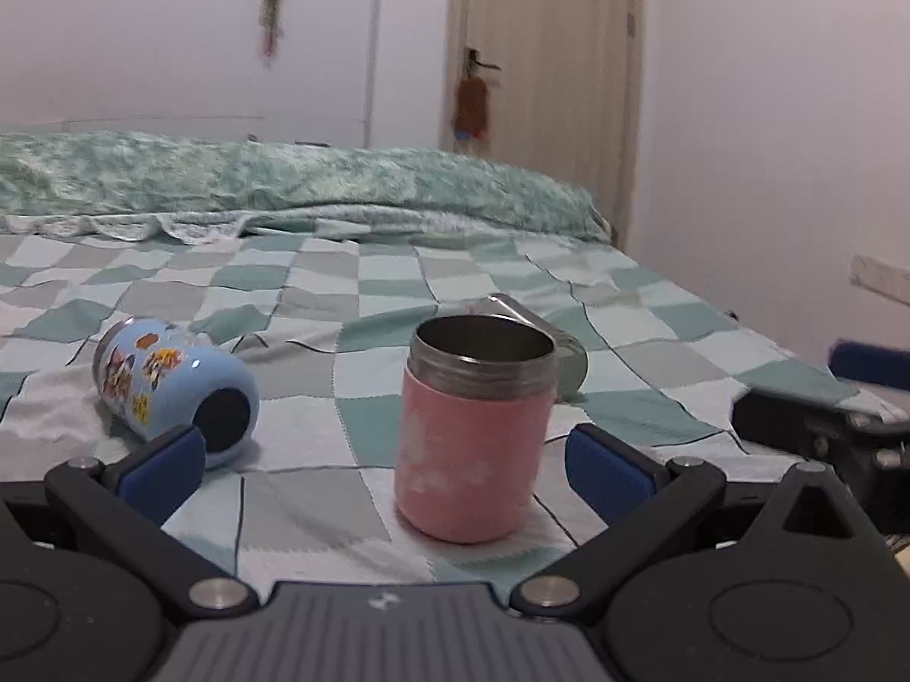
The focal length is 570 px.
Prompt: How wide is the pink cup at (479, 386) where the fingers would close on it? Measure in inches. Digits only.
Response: 3.0

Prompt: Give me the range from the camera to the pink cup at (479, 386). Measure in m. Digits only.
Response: 0.268

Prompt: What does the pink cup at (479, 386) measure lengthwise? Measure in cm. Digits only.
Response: 13.1

